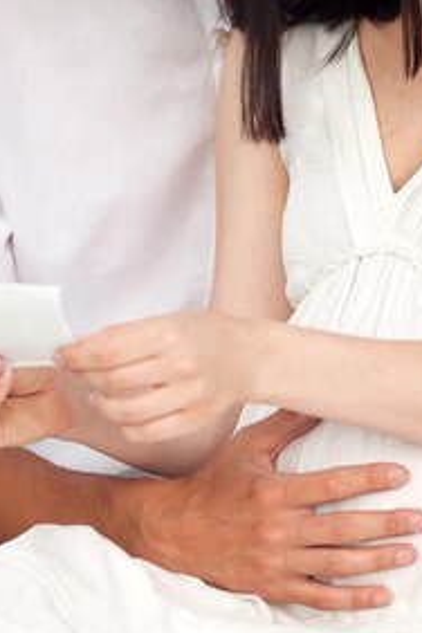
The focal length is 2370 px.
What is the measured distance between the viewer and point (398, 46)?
3707 mm

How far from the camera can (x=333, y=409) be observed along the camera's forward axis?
128 inches

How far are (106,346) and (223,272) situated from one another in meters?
0.79

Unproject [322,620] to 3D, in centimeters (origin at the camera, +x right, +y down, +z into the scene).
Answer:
(16, 43, 341)

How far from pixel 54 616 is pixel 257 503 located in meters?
0.36

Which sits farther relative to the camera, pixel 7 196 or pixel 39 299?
pixel 7 196

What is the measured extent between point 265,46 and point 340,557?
35.1 inches

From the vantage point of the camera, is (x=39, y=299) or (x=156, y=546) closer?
(x=39, y=299)

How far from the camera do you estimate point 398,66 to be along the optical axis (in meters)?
3.69

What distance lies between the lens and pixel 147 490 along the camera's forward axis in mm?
3688

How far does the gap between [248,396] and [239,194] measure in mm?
695

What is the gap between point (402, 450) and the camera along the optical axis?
11.2 feet

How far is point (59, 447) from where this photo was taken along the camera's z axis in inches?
166

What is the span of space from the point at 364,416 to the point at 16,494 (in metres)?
0.89

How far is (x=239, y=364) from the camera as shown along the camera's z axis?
313cm

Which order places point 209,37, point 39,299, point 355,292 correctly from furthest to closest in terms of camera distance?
point 209,37 → point 355,292 → point 39,299

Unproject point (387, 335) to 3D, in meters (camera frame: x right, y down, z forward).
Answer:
(0.26, 0.03, 3.46)

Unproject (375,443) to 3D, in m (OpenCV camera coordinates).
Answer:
(0.24, 0.18, 3.43)

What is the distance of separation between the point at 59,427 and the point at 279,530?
351mm

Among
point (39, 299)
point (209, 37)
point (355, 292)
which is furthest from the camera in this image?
point (209, 37)

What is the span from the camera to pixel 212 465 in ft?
11.8

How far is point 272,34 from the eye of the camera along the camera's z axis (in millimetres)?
3773

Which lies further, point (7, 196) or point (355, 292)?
point (7, 196)
